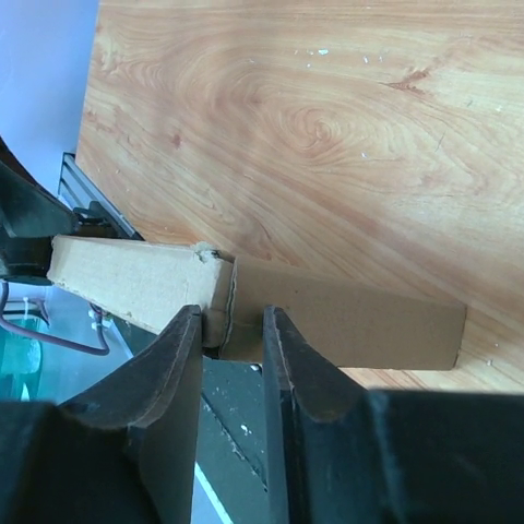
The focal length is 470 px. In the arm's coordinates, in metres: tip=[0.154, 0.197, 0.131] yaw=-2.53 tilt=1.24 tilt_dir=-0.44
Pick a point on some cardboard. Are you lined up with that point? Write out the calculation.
Cardboard: pixel (372, 328)
Spot straight below the gripper: (442, 308)
Gap right in the picture ~ 0.007 m, after correcting for the viewing angle (in raw pixels, the point is left of the landing spot)
Gap up in the picture ~ -0.006 m
Picture right, in the arm's axes = (cos(yaw), sin(yaw)) = (cos(-2.53), sin(-2.53)) = (-0.819, -0.574)
Picture up, in the arm's axes = (-sin(yaw), cos(yaw)) = (0.574, -0.819)
Move = gap right * picture right + gap up * picture up = 0.007 * (-0.819, -0.574) + (-0.006) * (0.574, -0.819) = (-0.009, 0.001) m
Target = tip + move = (0.154, 0.197) + (-0.009, 0.001) = (0.145, 0.198) m
Length of the move = sqrt((-0.009)**2 + 0.001**2) = 0.009 m
Lined up (within 0.02 m)? 0.009 < 0.02, so yes
